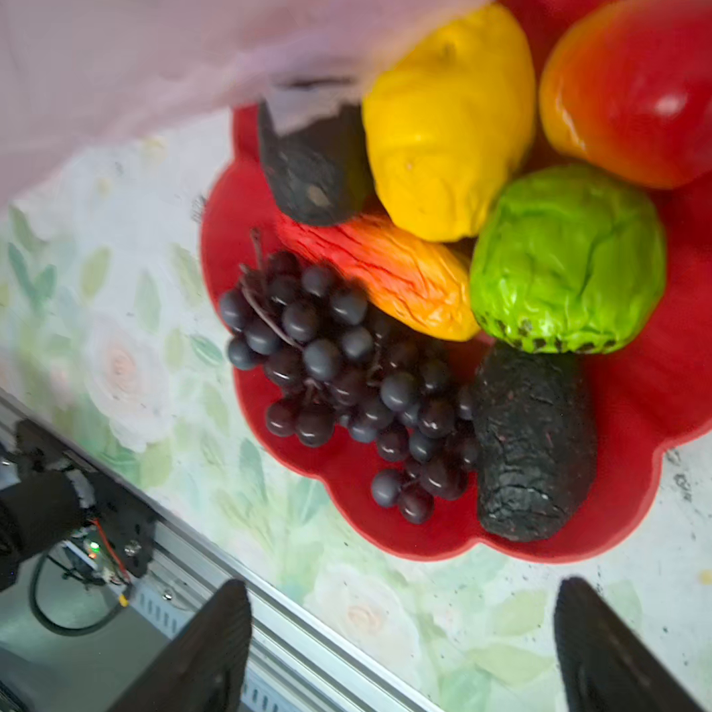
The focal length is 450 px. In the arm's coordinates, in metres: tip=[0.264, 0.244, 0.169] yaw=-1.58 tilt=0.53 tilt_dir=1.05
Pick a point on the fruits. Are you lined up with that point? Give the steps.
Fruits: at (447, 122)
Going straight down, the gripper lands at: (507, 432)
Error right in the picture ≈ -0.023 m
Error up in the picture ≈ 0.106 m
Picture right, in the arm's axes = (cos(yaw), sin(yaw)) = (cos(-1.58), sin(-1.58)) = (-0.009, -1.000)
Picture up, in the arm's axes = (-sin(yaw), cos(yaw)) = (1.000, -0.009)
Move = error right × picture right + error up × picture up = -0.023 × (-0.009, -1.000) + 0.106 × (1.000, -0.009) = (0.106, 0.022) m
Target = tip + move = (0.264, 0.244) + (0.106, 0.022) = (0.370, 0.266) m
Length of the move = √(0.106² + 0.022²) = 0.108 m
Lined up (within 0.02 m)? 0.108 ≥ 0.02, so no
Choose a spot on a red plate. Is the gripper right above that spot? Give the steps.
Red plate: at (697, 338)
Going straight down, the gripper lands at: (507, 432)
Error right in the picture ≈ 0.062 m
Error up in the picture ≈ 0.036 m
Picture right, in the arm's axes = (cos(yaw), sin(yaw)) = (cos(-1.58), sin(-1.58)) = (-0.009, -1.000)
Picture up, in the arm's axes = (-sin(yaw), cos(yaw)) = (1.000, -0.009)
Move = error right × picture right + error up × picture up = 0.062 × (-0.009, -1.000) + 0.036 × (1.000, -0.009) = (0.035, -0.062) m
Target = tip + move = (0.264, 0.244) + (0.035, -0.062) = (0.299, 0.182) m
Length of the move = √(0.035² + (-0.062)²) = 0.071 m
Lined up (within 0.02 m)? 0.071 ≥ 0.02, so no
